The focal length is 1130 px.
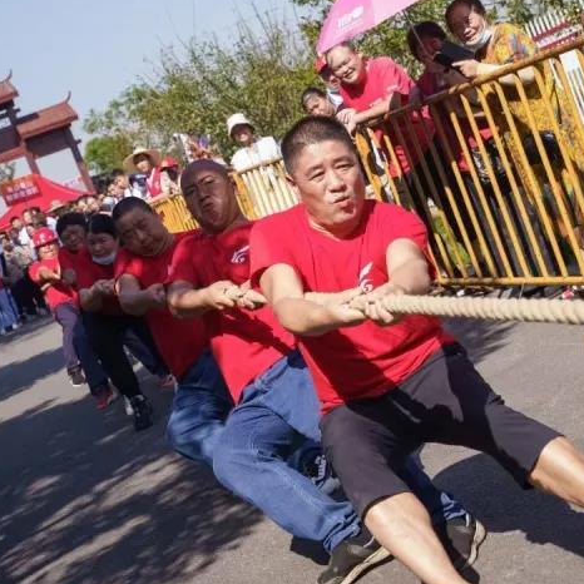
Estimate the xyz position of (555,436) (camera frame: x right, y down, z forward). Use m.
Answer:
(0.85, 0.47, 3.65)

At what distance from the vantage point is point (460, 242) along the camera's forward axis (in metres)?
8.76

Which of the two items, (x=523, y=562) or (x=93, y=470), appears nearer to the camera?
(x=523, y=562)

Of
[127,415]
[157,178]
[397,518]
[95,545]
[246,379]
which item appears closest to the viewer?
[397,518]

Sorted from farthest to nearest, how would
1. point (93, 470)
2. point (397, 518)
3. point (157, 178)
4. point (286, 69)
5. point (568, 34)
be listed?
point (286, 69) → point (157, 178) → point (568, 34) → point (93, 470) → point (397, 518)

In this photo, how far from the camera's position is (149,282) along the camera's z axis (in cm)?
657

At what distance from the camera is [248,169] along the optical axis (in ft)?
37.8

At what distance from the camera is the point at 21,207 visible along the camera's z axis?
3400cm

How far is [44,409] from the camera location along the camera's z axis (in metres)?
11.6

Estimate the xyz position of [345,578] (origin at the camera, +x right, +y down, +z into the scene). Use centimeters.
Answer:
(21, 110, 439)

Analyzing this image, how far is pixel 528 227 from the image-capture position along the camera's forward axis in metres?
6.87

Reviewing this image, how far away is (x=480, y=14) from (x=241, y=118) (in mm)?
6328

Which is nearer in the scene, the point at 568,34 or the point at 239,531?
the point at 239,531

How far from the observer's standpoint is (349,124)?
26.3 feet

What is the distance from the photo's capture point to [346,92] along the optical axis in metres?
8.23

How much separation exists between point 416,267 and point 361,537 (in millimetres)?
1265

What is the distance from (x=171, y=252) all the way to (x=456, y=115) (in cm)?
206

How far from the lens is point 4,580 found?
6.07m

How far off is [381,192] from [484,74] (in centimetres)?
189

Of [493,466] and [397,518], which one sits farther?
[493,466]

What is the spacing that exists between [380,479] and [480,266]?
4201mm

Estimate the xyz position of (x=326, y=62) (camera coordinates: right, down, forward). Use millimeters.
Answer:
(251, -1676, 8175)

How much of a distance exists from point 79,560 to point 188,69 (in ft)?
59.3
